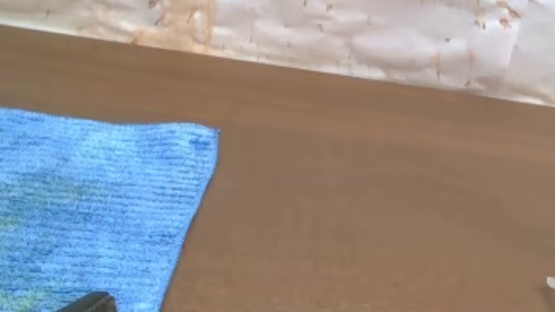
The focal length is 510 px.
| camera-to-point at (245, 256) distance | 0.348 m |
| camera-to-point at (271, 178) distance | 0.425 m |
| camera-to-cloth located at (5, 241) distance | 0.338 m |
